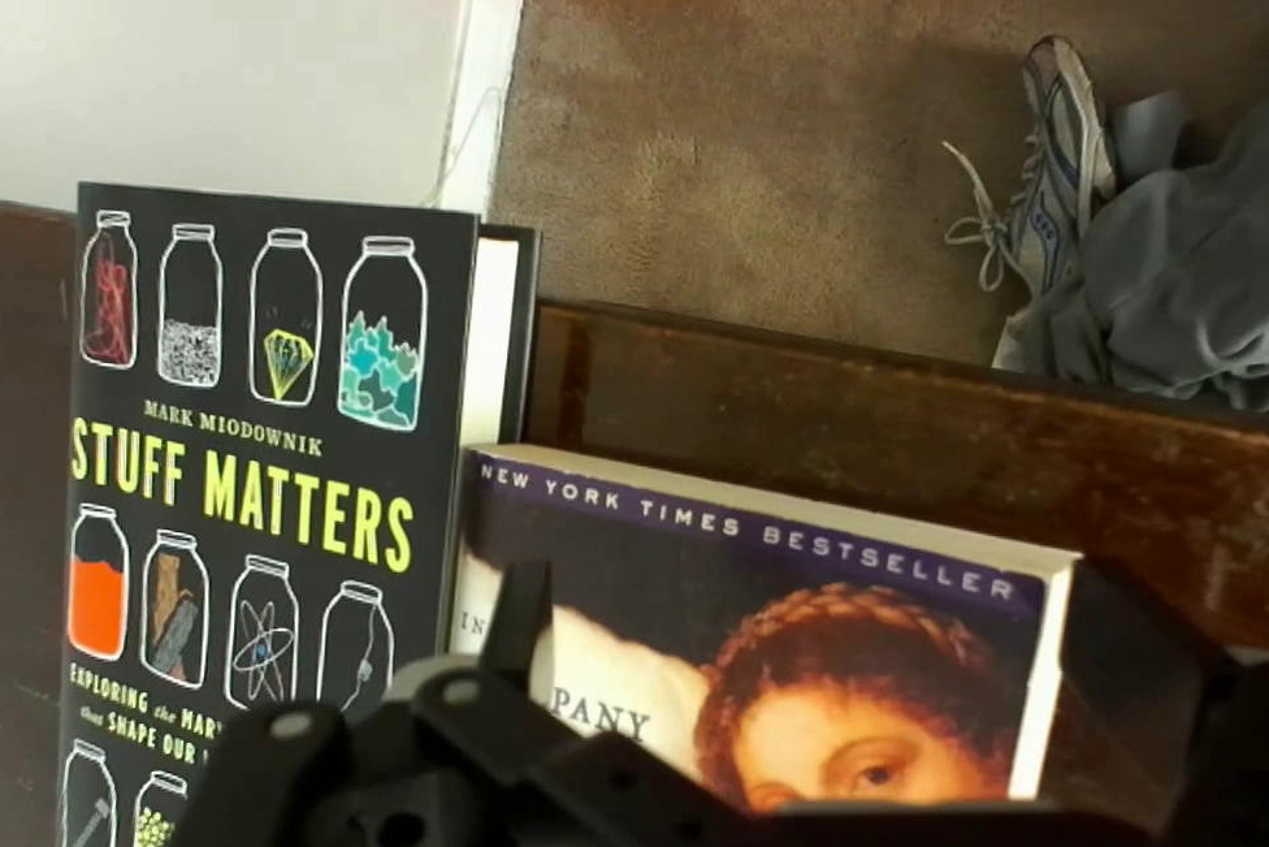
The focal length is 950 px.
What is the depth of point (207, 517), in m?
0.263
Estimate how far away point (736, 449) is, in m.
0.220
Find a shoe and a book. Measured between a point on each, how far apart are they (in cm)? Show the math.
Shoe: at (1029, 236), depth ≈ 86.4 cm
Book: at (810, 642), depth ≈ 19.0 cm
Difference across the image ≈ 40.7 cm
Depth difference = 86.4 - 19.0 = 67.4 cm
Distance = √(difference across the image² + depth difference²) = √(40.7² + 67.4²) = 78.7 cm
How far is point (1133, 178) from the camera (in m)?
0.814
